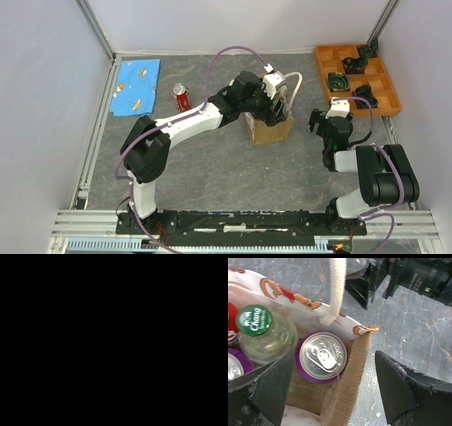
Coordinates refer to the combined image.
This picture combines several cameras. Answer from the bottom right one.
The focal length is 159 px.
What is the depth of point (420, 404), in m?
0.068
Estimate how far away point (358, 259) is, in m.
0.360
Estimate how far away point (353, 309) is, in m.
0.328
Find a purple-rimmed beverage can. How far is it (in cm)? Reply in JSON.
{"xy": [322, 356], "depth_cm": 18.1}
